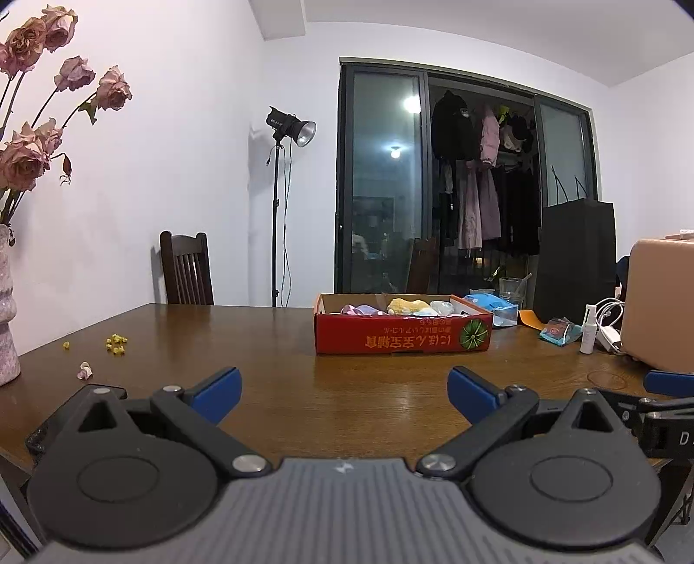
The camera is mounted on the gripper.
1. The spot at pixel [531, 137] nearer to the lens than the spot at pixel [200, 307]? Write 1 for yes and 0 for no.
0
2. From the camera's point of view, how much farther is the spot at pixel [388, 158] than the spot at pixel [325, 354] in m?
Approximately 1.66 meters.
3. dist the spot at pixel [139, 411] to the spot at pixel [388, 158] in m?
Approximately 2.38 meters.
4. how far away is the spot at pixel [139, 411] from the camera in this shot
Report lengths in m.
Approximately 0.08 meters.
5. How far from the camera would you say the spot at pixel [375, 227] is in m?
Approximately 2.28 meters.
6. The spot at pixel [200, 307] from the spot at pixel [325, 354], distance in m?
Approximately 0.51 meters.
